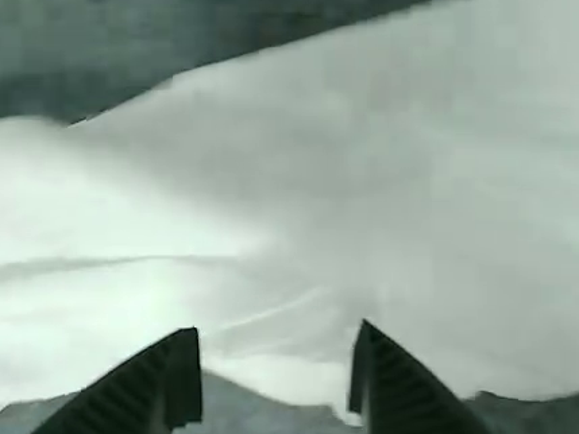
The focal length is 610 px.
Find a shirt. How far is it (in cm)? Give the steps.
Position in the image: (346, 188)
Edges: (226, 62), (322, 404)
Size in pixels = sqrt((322 - 226)^2 + (404 - 62)^2) = 355 px
Physical size ≈ 12.3 cm
Depth = focal length * physical size / size in pixels = 610 * 12.3 / 355 = 21.1 cm
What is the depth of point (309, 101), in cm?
18.9
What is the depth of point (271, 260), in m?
0.204
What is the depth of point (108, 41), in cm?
18.7
